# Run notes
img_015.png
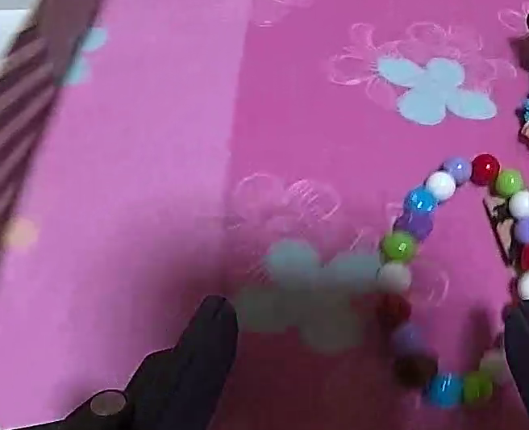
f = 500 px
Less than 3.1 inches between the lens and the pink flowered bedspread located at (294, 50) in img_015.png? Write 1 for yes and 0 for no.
0
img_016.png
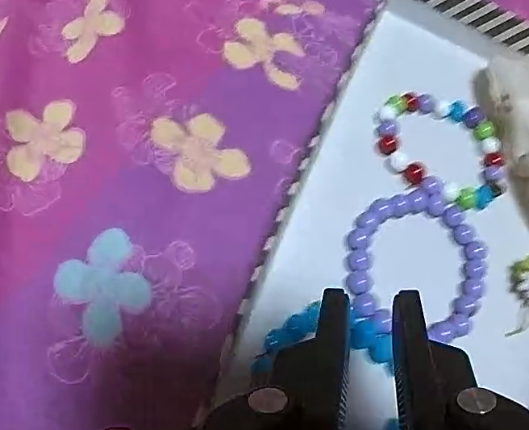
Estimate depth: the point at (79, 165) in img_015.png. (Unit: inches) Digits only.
6.2
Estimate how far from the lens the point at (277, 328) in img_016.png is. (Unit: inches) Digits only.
6.8
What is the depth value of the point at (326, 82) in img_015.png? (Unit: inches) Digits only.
6.8
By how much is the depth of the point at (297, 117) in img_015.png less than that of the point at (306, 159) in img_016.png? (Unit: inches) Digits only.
1.8
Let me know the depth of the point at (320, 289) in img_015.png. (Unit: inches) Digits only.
5.5
